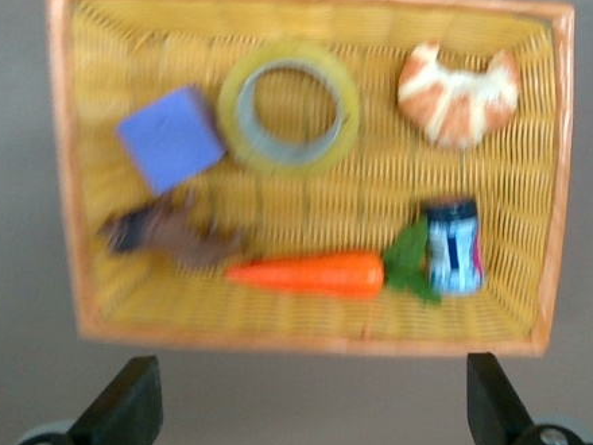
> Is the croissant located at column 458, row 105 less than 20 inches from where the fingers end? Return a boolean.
true
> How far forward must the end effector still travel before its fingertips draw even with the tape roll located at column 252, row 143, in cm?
27.0 centimeters forward.
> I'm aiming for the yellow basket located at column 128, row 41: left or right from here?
Left, judging by the image.
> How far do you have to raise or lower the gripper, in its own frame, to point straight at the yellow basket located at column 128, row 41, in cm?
Move the gripper 13.6 centimeters up.
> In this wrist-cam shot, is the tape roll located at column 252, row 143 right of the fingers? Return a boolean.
false
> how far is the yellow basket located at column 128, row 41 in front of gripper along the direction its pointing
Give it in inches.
The yellow basket located at column 128, row 41: 11.1 inches.
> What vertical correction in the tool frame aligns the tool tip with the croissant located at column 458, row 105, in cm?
It's 8.3 centimeters up in the gripper's frame.
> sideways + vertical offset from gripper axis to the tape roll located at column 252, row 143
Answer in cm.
It's 6.6 centimeters left and 5.2 centimeters up.
